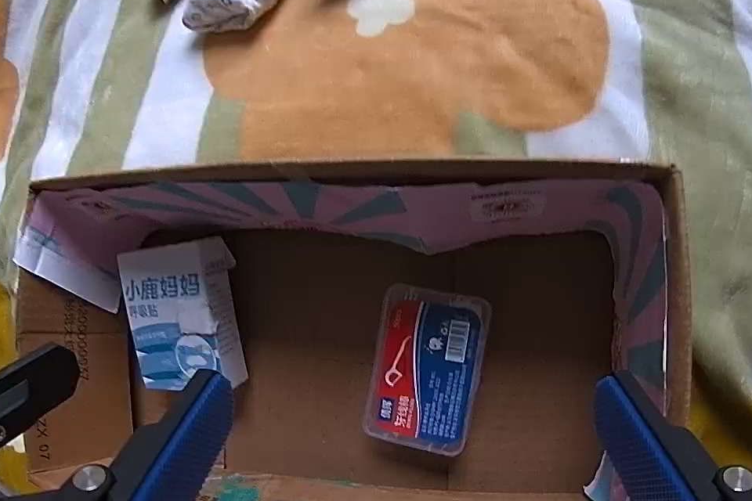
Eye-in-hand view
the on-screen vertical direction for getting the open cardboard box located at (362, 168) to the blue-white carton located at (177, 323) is down
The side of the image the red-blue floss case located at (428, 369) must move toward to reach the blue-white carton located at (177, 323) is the left.
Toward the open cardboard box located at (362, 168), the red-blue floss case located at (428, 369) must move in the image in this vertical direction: up.
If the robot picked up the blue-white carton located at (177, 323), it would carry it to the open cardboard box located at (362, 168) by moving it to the right in the frame.
